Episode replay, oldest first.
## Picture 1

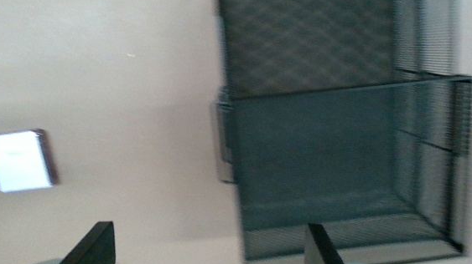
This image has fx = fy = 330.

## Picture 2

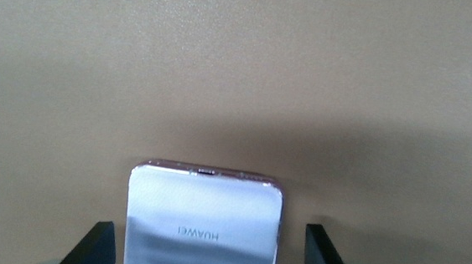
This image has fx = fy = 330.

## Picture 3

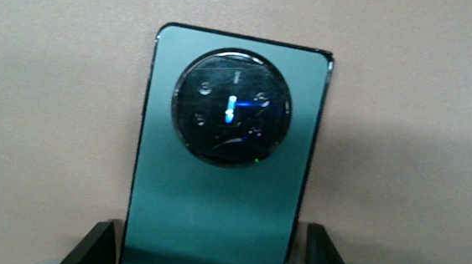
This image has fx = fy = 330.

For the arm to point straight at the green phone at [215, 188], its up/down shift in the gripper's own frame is 0.032 m up.
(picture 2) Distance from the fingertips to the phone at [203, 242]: 0.010 m.
